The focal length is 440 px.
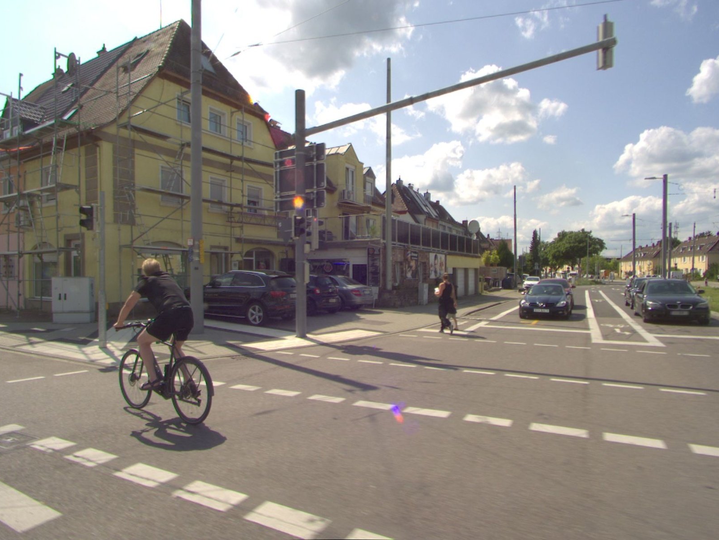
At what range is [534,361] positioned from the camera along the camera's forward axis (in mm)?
8680

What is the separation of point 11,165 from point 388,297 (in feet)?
57.0

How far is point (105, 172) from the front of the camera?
1493cm

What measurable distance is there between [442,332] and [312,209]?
506 cm

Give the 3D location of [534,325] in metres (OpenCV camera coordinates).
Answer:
(5.98, 1.82, 15.35)

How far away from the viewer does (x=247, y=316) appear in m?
13.7

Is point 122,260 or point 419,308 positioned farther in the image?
point 419,308

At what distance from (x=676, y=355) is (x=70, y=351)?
42.4ft

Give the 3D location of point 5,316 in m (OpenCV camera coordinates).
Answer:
(-12.30, 1.56, 14.80)

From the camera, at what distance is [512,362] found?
869 cm

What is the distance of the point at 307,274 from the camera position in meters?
11.6

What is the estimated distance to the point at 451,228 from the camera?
54.3 m

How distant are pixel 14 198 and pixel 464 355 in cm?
1731

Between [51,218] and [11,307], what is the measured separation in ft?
13.6

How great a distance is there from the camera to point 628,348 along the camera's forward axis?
10246mm

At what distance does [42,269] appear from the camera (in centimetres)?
1575

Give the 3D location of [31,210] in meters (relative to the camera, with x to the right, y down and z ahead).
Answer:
(-13.54, -2.36, 17.69)

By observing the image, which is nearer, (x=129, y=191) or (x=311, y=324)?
(x=311, y=324)

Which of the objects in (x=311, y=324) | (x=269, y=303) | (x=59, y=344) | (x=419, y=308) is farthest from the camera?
(x=419, y=308)

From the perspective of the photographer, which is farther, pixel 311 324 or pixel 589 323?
pixel 589 323

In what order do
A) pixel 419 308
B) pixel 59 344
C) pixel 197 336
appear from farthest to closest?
pixel 419 308
pixel 59 344
pixel 197 336

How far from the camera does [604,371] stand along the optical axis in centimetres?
771

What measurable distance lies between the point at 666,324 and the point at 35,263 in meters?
24.2
